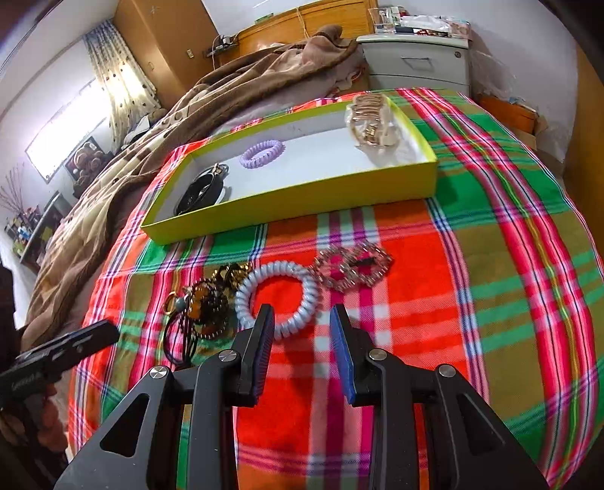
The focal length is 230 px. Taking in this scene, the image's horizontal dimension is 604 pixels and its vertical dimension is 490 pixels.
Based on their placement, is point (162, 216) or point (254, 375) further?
point (162, 216)

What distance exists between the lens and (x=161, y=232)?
202mm

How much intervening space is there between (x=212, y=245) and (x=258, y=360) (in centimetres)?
14.0

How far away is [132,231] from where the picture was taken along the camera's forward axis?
0.906 ft

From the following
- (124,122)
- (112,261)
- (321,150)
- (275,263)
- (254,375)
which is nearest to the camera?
(254,375)

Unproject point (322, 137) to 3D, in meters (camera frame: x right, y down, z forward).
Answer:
(0.026, -0.134, 0.244)

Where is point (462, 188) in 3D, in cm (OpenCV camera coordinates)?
(12.8, -5.1, 14.6)

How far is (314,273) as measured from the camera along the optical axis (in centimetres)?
14.7

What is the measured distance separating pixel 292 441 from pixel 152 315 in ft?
0.52

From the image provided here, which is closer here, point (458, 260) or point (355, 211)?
point (458, 260)

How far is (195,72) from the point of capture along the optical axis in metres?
1.33

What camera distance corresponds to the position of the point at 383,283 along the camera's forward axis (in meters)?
0.13

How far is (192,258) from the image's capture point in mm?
194

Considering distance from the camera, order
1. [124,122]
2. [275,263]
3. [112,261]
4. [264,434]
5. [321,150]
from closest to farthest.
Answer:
[264,434], [275,263], [321,150], [112,261], [124,122]

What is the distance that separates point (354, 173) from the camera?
0.14 metres

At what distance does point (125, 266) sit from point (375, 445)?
30.5 centimetres

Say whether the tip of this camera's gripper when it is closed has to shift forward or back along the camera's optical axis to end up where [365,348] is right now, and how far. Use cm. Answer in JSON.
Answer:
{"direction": "back", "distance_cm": 4.4}

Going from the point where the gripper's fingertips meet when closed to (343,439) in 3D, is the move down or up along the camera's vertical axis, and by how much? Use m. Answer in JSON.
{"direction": "down", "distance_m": 0.056}

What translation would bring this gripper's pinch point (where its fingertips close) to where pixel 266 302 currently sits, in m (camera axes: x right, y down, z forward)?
(-0.023, -0.005, 0.017)

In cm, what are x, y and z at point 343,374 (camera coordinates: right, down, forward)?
(1.6, 4.6, 7.9)

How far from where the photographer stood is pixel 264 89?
512 millimetres

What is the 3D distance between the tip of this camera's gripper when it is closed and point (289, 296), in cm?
1.9

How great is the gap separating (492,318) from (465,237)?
2.25 inches

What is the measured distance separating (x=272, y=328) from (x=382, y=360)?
0.06 m

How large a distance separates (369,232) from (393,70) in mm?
817

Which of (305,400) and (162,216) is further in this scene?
(162,216)

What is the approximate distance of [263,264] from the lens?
0.530 feet
